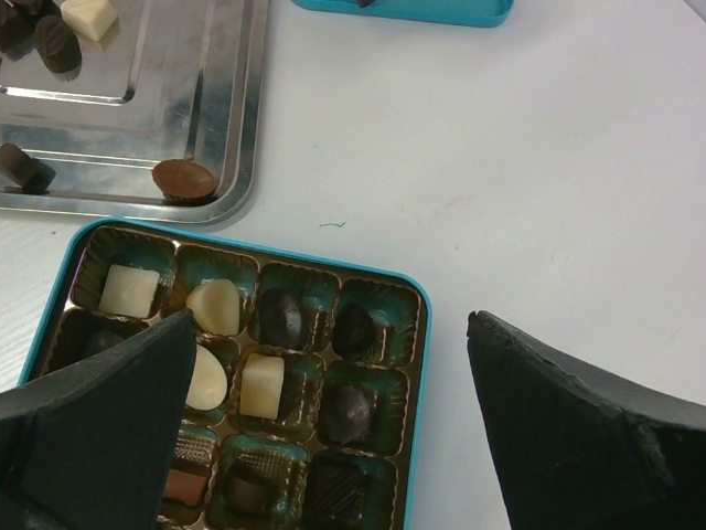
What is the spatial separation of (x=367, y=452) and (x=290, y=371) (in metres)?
0.06

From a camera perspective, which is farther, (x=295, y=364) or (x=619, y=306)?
(x=619, y=306)

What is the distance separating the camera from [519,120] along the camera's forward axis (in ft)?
1.20

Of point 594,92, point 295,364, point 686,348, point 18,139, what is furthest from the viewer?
point 594,92

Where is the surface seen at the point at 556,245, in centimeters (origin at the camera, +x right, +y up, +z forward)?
(14.1, 1.3, 33.7)

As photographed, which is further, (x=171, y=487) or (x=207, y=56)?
(x=207, y=56)

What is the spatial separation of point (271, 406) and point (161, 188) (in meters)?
0.14

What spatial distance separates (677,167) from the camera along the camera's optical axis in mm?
377

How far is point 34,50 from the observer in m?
0.31

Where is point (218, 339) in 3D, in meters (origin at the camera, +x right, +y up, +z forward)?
(-0.072, -0.040, 0.253)

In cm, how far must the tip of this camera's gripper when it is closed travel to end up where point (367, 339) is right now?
12.3

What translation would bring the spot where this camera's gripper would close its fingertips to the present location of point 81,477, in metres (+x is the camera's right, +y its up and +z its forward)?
(-0.040, -0.020, -0.069)

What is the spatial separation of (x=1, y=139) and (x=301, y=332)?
227 millimetres

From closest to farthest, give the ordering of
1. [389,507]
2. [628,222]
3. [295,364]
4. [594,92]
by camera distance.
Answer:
[389,507] < [295,364] < [628,222] < [594,92]

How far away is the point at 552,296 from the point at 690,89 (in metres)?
0.24

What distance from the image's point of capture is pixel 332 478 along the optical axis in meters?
0.24

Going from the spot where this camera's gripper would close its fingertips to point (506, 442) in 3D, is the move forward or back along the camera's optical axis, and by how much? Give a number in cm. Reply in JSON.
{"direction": "back", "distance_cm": 3.3}

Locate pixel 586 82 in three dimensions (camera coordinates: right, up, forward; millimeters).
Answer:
(187, 146, 388)

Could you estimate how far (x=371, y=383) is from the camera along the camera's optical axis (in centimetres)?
25.3

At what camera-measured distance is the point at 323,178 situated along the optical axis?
1.054 ft

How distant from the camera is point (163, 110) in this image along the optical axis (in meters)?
0.32

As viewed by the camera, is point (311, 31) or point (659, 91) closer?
point (311, 31)

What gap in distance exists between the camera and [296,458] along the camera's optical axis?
24.6 centimetres

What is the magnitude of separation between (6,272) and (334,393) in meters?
0.20

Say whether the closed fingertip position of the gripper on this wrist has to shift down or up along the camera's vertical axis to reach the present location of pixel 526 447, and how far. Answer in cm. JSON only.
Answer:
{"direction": "down", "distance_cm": 2.2}

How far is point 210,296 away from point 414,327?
0.11m

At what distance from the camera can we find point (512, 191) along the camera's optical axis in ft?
1.13
